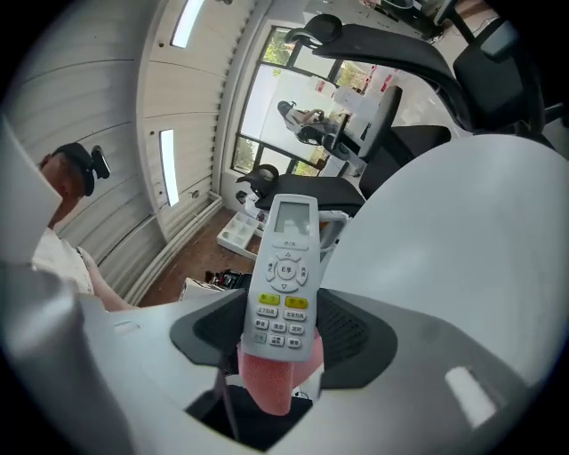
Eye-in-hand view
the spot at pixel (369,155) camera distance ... 309 millimetres
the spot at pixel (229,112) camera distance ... 2301 millimetres
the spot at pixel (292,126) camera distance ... 1629 millimetres
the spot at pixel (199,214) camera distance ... 2961 millimetres
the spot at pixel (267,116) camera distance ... 2503 millimetres
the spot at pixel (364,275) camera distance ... 226 millimetres
